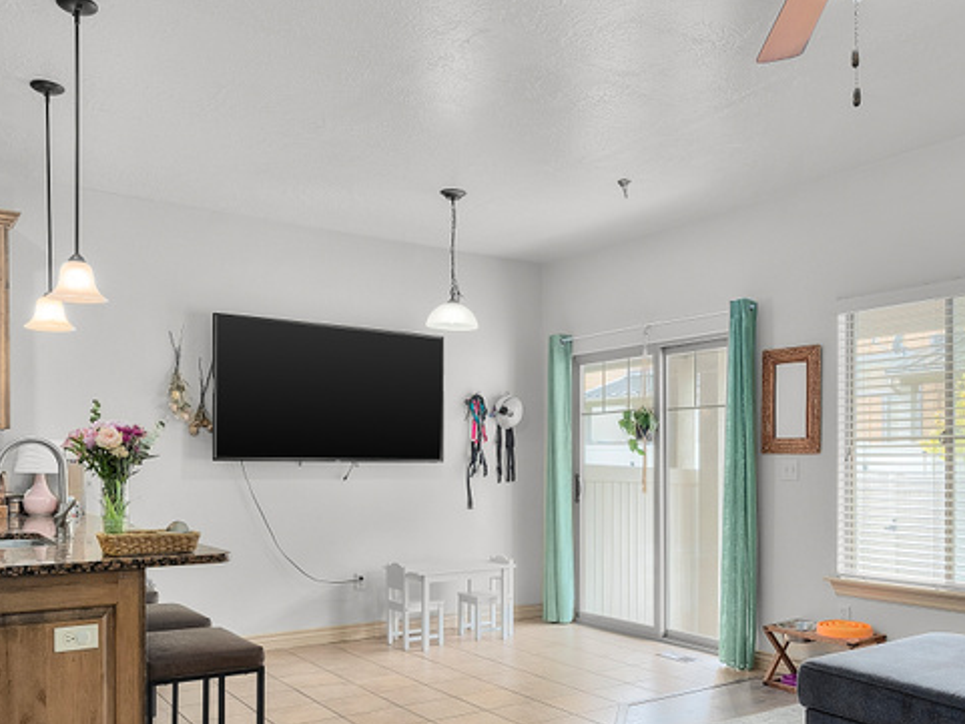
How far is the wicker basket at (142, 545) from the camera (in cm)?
280.5
